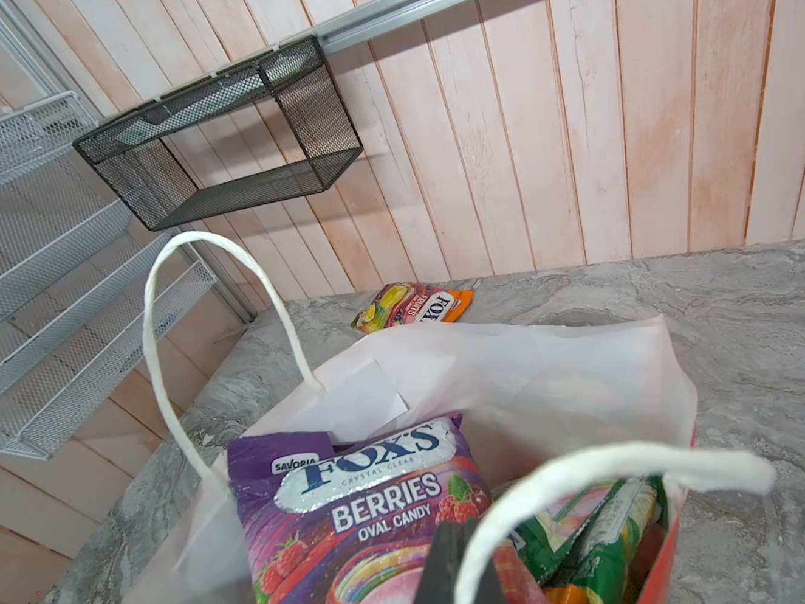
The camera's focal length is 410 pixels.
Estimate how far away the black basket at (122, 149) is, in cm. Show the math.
True span ≈ 33.8 cm
Opposite edges: (119, 195), (341, 100)
Apparent span = √((341 - 119)² + (195 - 100)²) = 241 px
Distance = focal length · true span / apparent span = 410 · 33.8 / 241 = 57.5 cm
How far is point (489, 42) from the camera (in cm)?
47.6
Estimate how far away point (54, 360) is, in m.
0.556
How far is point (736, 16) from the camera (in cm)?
40.6
